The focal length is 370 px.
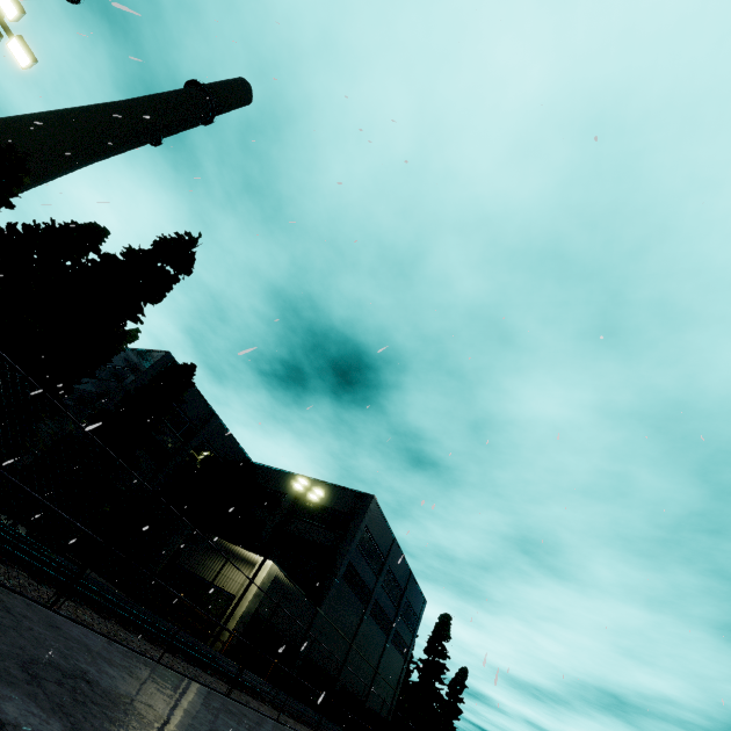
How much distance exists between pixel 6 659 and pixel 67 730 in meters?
0.91

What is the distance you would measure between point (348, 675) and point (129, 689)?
37.3 metres

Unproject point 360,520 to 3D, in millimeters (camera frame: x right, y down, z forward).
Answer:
(-455, 13645, 32645)

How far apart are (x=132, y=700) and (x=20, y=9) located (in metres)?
16.9

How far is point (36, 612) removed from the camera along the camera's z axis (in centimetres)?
469

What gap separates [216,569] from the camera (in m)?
24.3

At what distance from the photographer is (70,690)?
9.72ft

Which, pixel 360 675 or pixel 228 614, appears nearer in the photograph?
pixel 228 614

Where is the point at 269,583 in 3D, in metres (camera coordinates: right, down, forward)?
(-5.97, 13.57, 23.15)

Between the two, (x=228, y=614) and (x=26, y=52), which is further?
(x=228, y=614)

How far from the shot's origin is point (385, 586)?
38316mm

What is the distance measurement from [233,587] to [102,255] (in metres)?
19.9

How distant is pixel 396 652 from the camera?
136 ft

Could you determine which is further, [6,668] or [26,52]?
[26,52]

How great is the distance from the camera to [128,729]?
2959 mm

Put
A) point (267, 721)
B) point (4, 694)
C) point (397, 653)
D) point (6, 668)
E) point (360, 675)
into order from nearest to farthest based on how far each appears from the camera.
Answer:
point (4, 694) < point (6, 668) < point (267, 721) < point (360, 675) < point (397, 653)

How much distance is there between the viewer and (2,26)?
36.8 feet

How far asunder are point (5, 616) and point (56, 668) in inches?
41.1

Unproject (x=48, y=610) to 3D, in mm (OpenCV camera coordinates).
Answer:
(-4389, 3396, 5153)

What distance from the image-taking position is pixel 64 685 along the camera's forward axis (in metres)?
3.00

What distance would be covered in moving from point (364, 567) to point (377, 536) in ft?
9.78

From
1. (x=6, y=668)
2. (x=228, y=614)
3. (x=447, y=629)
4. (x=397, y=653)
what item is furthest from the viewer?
(x=447, y=629)

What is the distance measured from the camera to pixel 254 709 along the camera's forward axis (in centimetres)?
942
